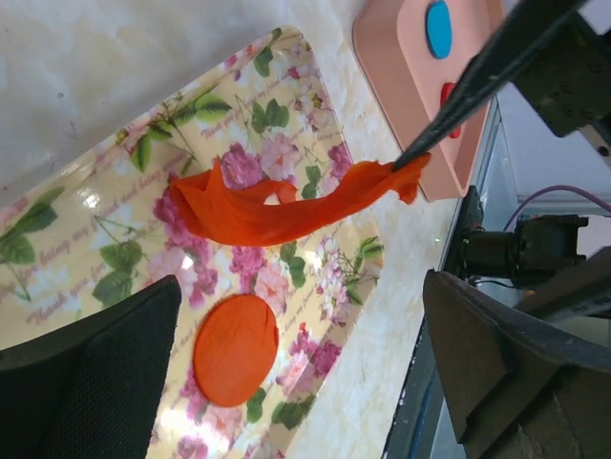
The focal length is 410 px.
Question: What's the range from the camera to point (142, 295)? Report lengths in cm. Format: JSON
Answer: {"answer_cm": 11.7}

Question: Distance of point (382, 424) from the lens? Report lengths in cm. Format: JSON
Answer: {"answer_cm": 40.8}

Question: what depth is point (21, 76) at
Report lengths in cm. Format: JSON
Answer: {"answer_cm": 15.4}

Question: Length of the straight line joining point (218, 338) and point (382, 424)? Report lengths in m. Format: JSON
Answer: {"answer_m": 0.258}

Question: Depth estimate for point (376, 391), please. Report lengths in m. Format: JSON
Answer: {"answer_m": 0.395}

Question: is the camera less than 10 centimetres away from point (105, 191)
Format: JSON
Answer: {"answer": false}

